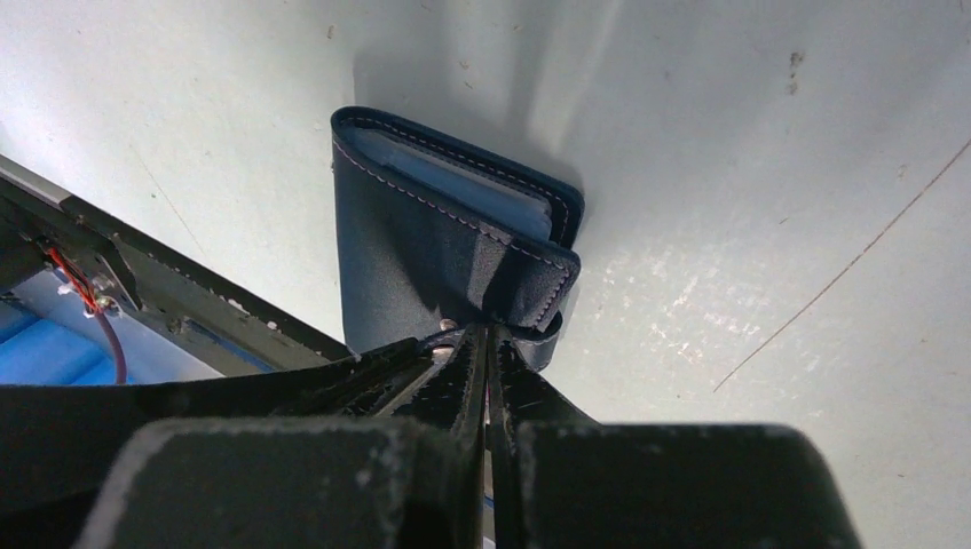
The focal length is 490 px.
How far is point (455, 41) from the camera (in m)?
0.114
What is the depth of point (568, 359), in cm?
17.1
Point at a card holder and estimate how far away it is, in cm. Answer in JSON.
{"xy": [459, 223], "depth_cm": 12.5}
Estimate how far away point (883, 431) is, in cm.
12.7
